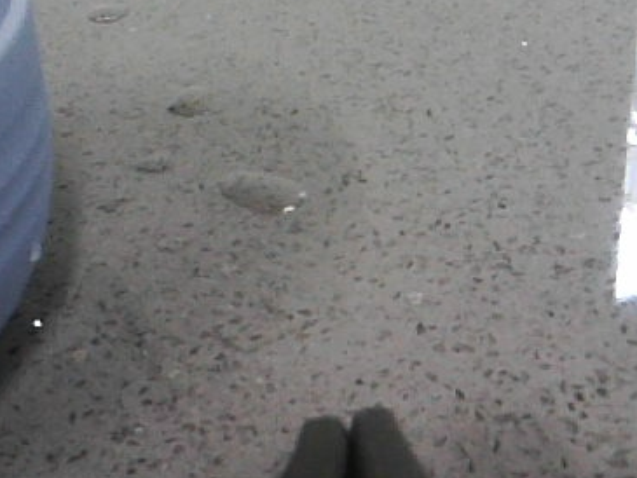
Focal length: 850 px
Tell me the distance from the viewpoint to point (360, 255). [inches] 8.1 in
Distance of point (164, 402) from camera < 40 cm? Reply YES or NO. YES
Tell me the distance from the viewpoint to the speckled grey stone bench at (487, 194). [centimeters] 21.9 cm
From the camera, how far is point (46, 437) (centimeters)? 17.4 cm
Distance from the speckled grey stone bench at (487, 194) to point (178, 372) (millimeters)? 91 mm
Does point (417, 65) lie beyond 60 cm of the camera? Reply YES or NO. NO
